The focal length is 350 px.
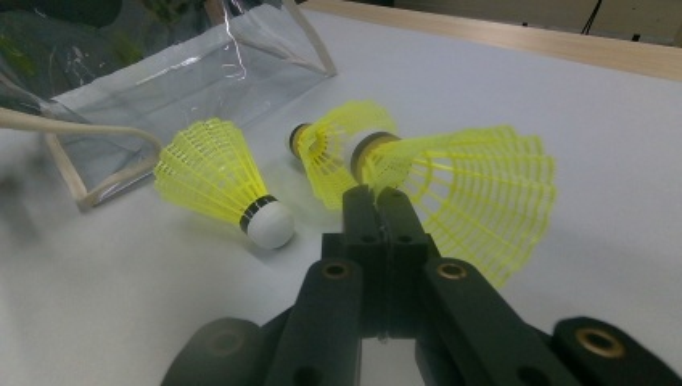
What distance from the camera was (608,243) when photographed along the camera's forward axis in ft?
0.55

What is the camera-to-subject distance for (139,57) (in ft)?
0.80

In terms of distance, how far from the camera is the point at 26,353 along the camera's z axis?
0.596 feet

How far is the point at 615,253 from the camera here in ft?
0.54

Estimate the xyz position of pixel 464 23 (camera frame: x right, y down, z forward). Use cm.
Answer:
(15.0, -20.5, 41.8)

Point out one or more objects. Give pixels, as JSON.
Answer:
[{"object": "shuttlecock", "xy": [475, 182]}]

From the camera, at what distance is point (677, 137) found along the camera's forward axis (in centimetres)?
20.9

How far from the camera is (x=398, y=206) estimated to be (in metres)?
0.10

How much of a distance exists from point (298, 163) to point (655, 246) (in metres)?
0.21

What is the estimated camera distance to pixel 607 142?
21.7cm

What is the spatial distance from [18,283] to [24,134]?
0.23m

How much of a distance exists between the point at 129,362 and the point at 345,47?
344mm

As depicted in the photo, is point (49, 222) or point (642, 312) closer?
point (642, 312)

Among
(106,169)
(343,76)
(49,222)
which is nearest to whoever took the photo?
(49,222)

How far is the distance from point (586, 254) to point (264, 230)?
6.34 inches

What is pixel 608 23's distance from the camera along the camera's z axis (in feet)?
3.73

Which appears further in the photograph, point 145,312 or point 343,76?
point 343,76

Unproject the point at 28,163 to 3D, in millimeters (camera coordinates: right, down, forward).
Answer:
(-288, -28, 319)
